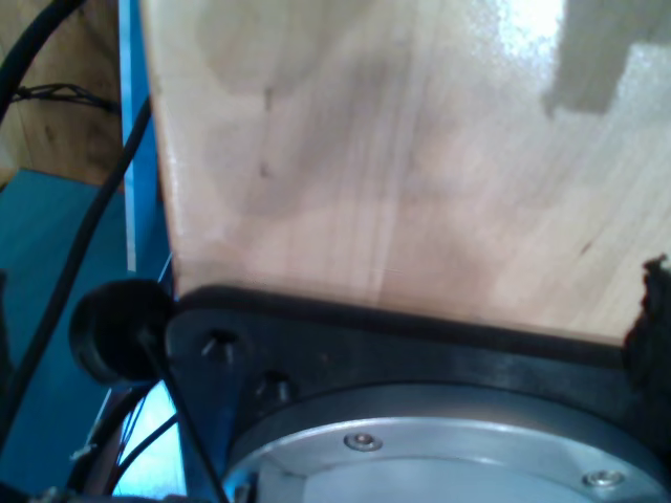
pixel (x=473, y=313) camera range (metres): 0.130
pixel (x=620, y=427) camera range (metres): 0.140
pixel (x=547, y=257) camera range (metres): 0.117
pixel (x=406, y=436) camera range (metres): 0.138
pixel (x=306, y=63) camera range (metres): 0.095
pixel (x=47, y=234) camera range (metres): 1.227
